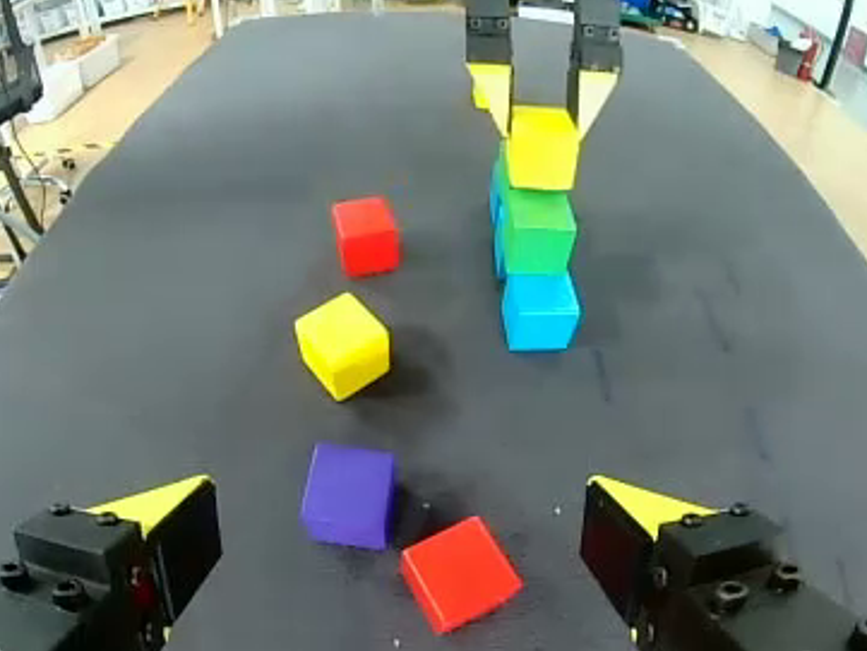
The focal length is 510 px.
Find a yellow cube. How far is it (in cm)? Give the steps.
Position in the image: (342, 342)
Edges: (319, 305), (368, 382)
Size in pixels = √((368 − 319)² + (382 − 305)²) = 91 px
Physical size ≈ 4.1 cm
Depth = focal length × physical size ÷ size in pixels = 510 × 4.1 ÷ 91 = 23.0 cm
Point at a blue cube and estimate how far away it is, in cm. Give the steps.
Position in the image: (539, 306)
Edges: (541, 275), (541, 349)
Size in pixels = 349 − 275 = 74 px
Physical size ≈ 3.6 cm
Depth = focal length × physical size ÷ size in pixels = 510 × 3.6 ÷ 74 = 24.8 cm
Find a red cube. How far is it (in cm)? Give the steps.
Position in the image: (363, 222)
Edges: (360, 198), (373, 271)
Size in pixels = √((373 − 360)² + (271 − 198)²) = 74 px
Physical size ≈ 4.2 cm
Depth = focal length × physical size ÷ size in pixels = 510 × 4.2 ÷ 74 = 28.9 cm
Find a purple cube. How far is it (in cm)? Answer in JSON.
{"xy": [347, 498], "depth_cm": 16.7}
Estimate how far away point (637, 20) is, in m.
3.384
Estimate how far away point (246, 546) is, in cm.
18.0
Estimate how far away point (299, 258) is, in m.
0.293
